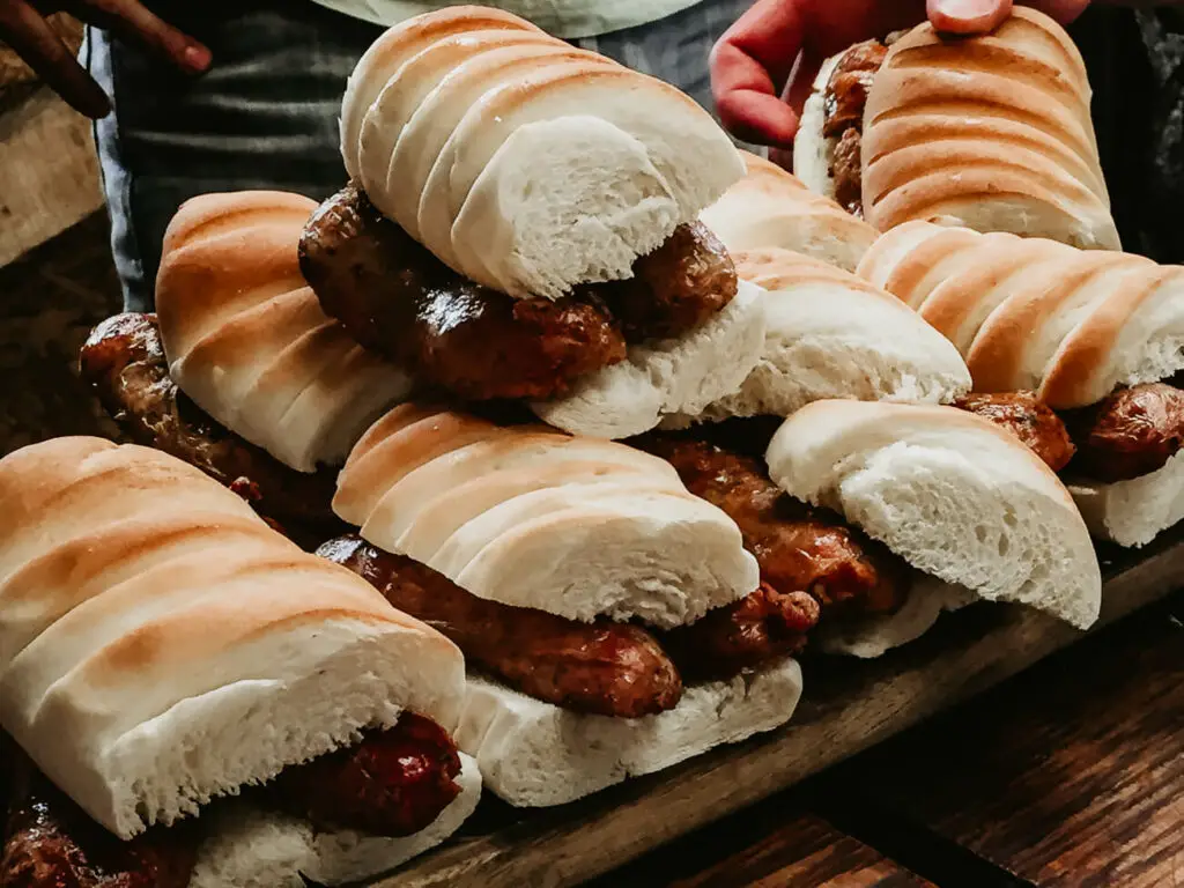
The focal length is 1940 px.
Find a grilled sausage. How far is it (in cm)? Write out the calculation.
Location: (495, 319)
Opposite edges: (313, 288), (719, 309)
Apparent size = √((719 - 313)² + (309 - 288)²) = 407 px
Actual size ≈ 9.7 cm
Depth = focal length × actual size / apparent size = 1940 × 9.7 / 407 = 46.2 cm
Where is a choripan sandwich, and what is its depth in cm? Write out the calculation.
Location: (572, 597)
Opposite edges: (352, 454), (771, 729)
Apparent size = √((771 - 352)² + (729 - 454)²) = 501 px
Actual size ≈ 11.3 cm
Depth = focal length × actual size / apparent size = 1940 × 11.3 / 501 = 43.8 cm
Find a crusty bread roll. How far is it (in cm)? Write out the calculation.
Location: (542, 519)
Opposite edges: (347, 465), (755, 576)
Apparent size = √((755 - 347)² + (576 - 465)²) = 423 px
Actual size ≈ 9.5 cm
Depth = focal length × actual size / apparent size = 1940 × 9.5 / 423 = 43.6 cm
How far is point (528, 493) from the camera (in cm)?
43.2
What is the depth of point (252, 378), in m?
0.49
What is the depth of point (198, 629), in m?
0.39
